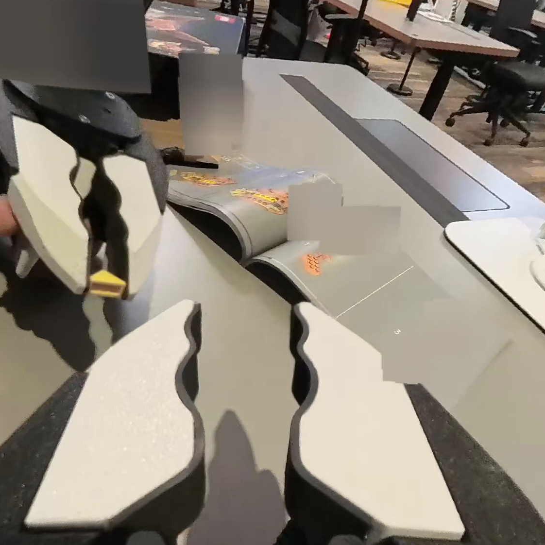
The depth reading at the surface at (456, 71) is 5238 millimetres.
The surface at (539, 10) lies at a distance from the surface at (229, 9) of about 3186 millimetres.
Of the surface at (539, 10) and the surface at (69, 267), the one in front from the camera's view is the surface at (69, 267).
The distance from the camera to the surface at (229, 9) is 4579 millimetres.
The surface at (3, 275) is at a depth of 270 millimetres.
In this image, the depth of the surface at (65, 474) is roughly 62 millimetres.
